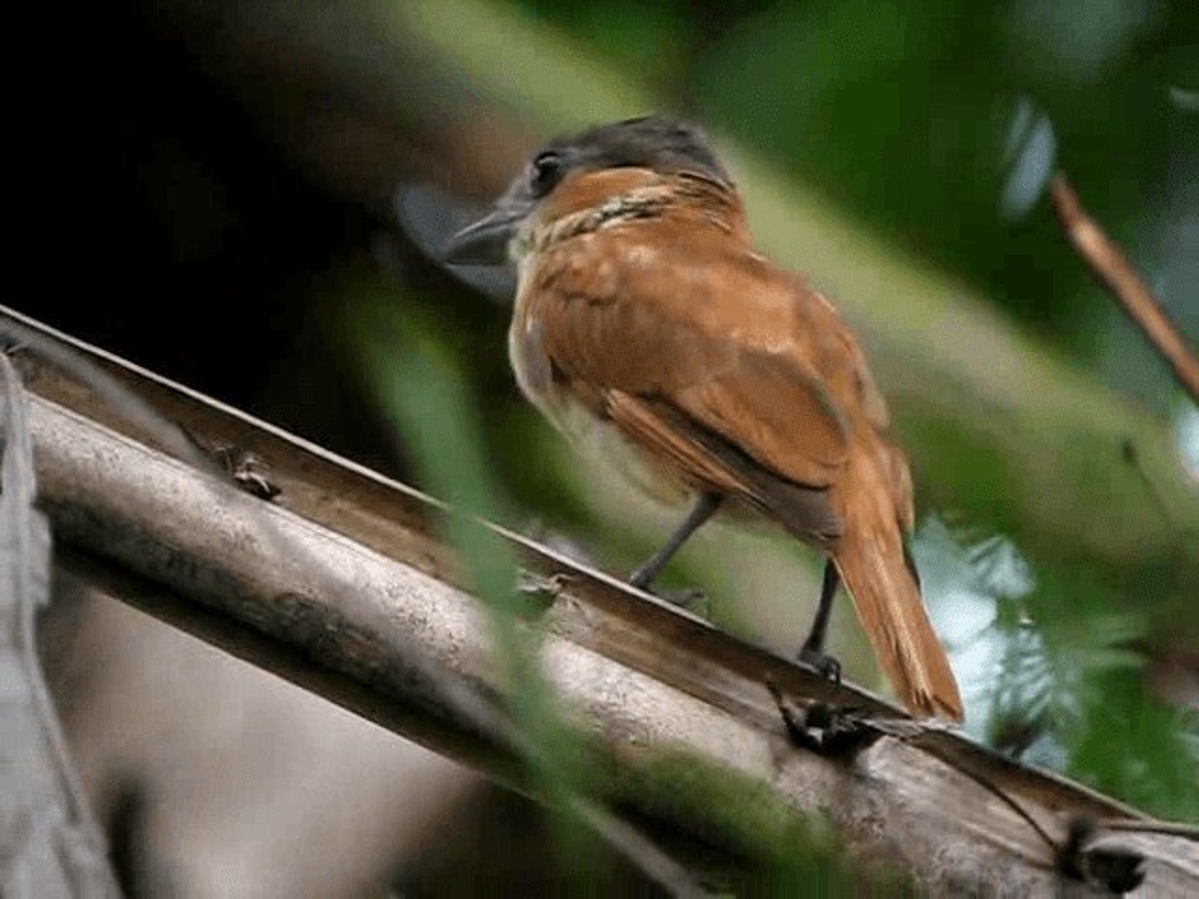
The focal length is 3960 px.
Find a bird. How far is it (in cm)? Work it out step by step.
Location: (709, 373)
Opposite edges: (534, 154), (962, 716)
Apparent span = sqrt((962 - 534)^2 + (716 - 154)^2) = 706 px
True span ≈ 13.8 cm
Distance from the camera = focal length * true span / apparent span = 3960 * 13.8 / 706 = 77.4 cm
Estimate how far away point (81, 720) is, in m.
0.653
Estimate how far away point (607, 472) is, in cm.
75.6
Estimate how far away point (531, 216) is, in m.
0.834
